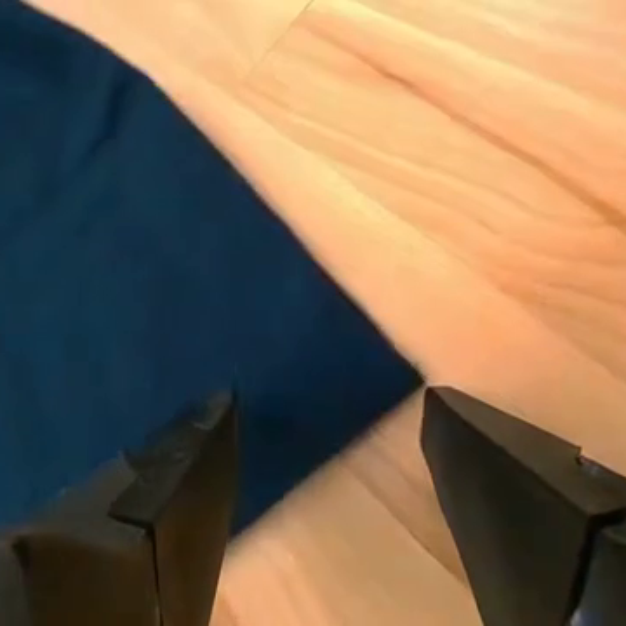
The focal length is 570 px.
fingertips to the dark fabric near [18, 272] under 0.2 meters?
yes

